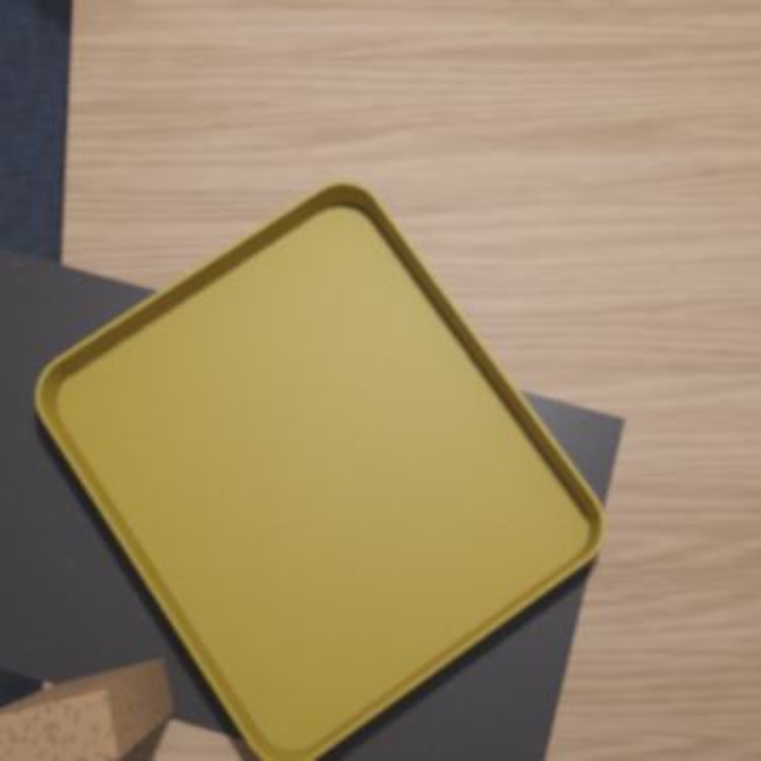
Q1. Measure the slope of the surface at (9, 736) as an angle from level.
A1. 0 deg

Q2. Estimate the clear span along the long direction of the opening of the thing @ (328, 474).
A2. 33 cm

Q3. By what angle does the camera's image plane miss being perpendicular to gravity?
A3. 10 deg

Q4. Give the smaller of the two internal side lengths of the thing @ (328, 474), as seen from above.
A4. 29 cm

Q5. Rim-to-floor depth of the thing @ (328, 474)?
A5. 4 cm

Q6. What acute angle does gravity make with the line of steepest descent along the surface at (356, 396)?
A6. 90 deg

